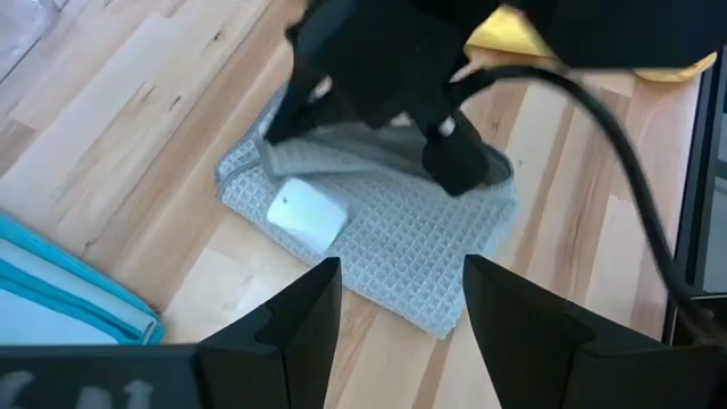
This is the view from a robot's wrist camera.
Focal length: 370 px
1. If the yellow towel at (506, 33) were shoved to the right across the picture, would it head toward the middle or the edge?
the edge
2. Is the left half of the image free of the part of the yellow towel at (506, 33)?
yes
